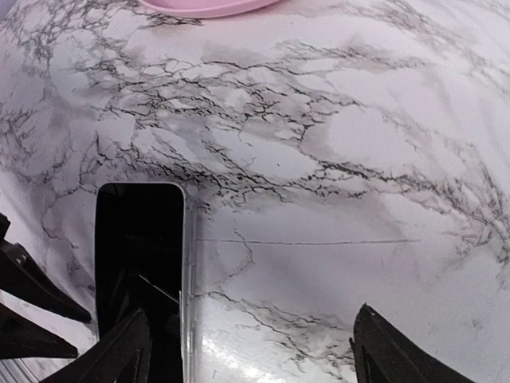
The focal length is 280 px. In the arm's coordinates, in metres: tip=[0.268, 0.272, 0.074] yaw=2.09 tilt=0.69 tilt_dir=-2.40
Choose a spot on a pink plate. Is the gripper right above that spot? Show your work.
Pink plate: at (221, 9)
Where the gripper would land: (270, 297)
Offset right in the picture ≈ -0.030 m
Offset up in the picture ≈ 0.218 m
Picture right, in the arm's axes = (cos(yaw), sin(yaw)) = (cos(2.09), sin(2.09)) = (-0.496, 0.868)
Picture up, in the arm's axes = (-sin(yaw), cos(yaw)) = (-0.868, -0.496)
Move = offset right × picture right + offset up × picture up = -0.030 × (-0.496, 0.868) + 0.218 × (-0.868, -0.496) = (-0.174, -0.134) m
Goal = tip + move = (0.268, 0.272) + (-0.174, -0.134) = (0.094, 0.138) m
Distance to move = √((-0.174)² + (-0.134)²) = 0.220 m
Lined up (within 0.02 m)? 0.220 ≥ 0.02, so no
